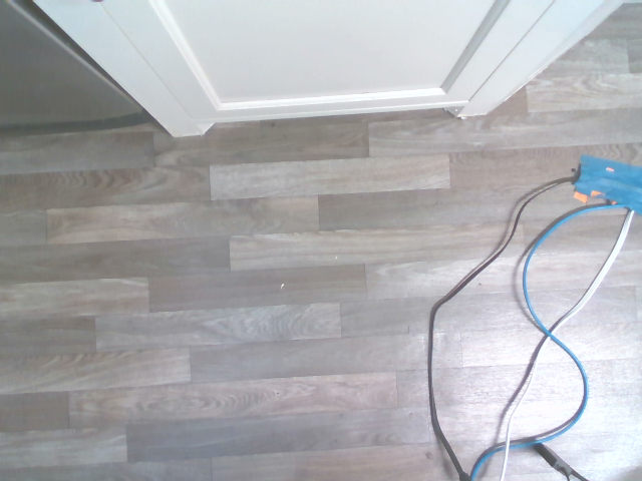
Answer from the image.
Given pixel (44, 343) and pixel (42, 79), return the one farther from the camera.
pixel (44, 343)
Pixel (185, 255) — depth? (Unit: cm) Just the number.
111.3
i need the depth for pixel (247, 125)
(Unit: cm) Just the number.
112.2
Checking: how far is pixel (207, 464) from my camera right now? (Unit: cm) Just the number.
110.1
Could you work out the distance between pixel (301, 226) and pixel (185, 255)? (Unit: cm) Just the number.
21.8
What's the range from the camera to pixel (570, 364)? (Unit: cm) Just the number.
112.0
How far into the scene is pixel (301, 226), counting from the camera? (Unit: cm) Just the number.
111.9
